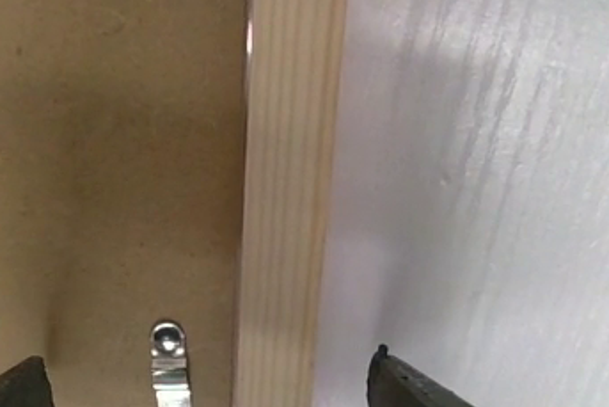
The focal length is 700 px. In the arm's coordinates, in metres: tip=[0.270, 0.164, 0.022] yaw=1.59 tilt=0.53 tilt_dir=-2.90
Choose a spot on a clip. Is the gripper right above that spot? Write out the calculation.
Clip: at (171, 370)
Spot straight below the gripper: (211, 365)
Offset right in the picture ≈ -0.009 m
Offset up in the picture ≈ -0.002 m
Picture right, in the arm's axes = (cos(yaw), sin(yaw)) = (cos(1.59), sin(1.59)) = (-0.019, 1.000)
Picture up, in the arm's axes = (-sin(yaw), cos(yaw)) = (-1.000, -0.019)
Move = offset right × picture right + offset up × picture up = -0.009 × (-0.019, 1.000) + (-0.002) × (-1.000, -0.019) = (0.002, -0.009) m
Goal = tip + move = (0.270, 0.164) + (0.002, -0.009) = (0.272, 0.155) m
Distance to move = √(0.002² + (-0.009)²) = 0.009 m
Lined up (within 0.02 m)? 0.009 < 0.02, so yes
